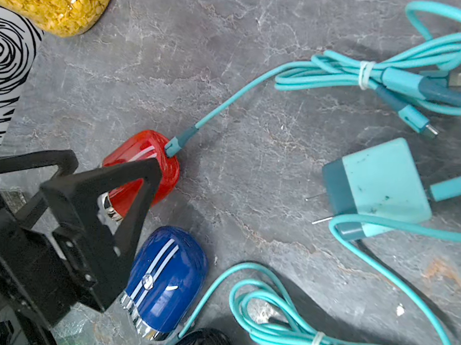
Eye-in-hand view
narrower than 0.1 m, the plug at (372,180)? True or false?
true

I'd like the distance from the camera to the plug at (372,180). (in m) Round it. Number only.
0.17

